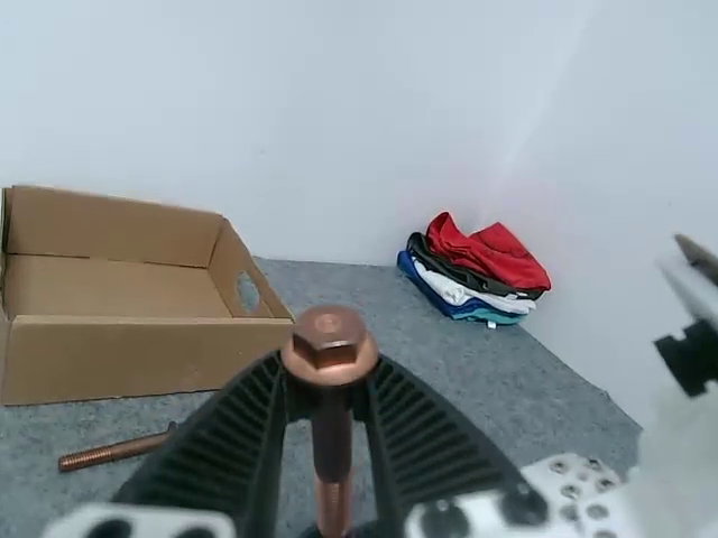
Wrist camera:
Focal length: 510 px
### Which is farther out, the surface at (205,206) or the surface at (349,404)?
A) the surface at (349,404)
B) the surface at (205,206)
B

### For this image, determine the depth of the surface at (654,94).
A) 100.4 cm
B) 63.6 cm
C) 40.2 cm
B

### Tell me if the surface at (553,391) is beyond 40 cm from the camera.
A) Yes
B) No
A

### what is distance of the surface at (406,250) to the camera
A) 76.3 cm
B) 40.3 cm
A

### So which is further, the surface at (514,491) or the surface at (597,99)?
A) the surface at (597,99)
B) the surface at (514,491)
A

